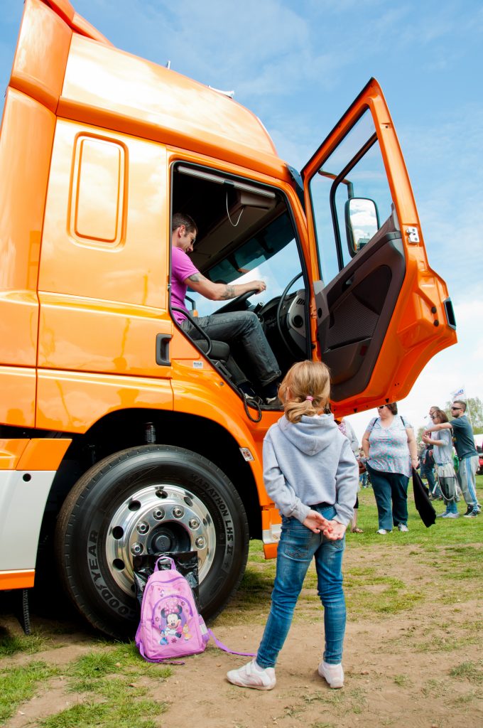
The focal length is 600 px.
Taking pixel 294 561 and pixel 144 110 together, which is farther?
pixel 144 110

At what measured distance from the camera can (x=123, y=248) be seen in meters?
3.27

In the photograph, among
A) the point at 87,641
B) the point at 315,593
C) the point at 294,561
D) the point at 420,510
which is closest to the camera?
the point at 294,561

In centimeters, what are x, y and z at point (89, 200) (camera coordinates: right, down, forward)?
(-82, -88, 321)

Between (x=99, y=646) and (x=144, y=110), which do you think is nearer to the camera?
(x=99, y=646)

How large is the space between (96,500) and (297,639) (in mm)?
1287

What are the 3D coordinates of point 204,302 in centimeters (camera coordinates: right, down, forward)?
(-26, -43, 422)

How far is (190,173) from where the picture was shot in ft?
12.1

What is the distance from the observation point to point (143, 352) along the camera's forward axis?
317 centimetres

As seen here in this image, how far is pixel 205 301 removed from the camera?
4211 millimetres

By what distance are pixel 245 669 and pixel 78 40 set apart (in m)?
3.44

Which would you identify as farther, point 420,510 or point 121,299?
point 420,510

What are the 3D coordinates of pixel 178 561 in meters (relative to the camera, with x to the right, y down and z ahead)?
(-0.33, 1.02, 3.09)

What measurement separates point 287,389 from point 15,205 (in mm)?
1641

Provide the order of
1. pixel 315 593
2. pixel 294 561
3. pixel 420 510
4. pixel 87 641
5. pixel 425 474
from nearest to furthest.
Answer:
pixel 294 561
pixel 87 641
pixel 315 593
pixel 420 510
pixel 425 474

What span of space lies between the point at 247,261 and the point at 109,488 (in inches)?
97.4

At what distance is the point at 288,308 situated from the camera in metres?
4.32

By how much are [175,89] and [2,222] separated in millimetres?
1540

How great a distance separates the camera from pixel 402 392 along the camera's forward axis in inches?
160

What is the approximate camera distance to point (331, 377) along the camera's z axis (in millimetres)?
4262

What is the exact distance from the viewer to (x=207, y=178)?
375 cm

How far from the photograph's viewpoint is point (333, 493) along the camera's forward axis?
2.65 meters

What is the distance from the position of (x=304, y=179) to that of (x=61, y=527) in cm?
304
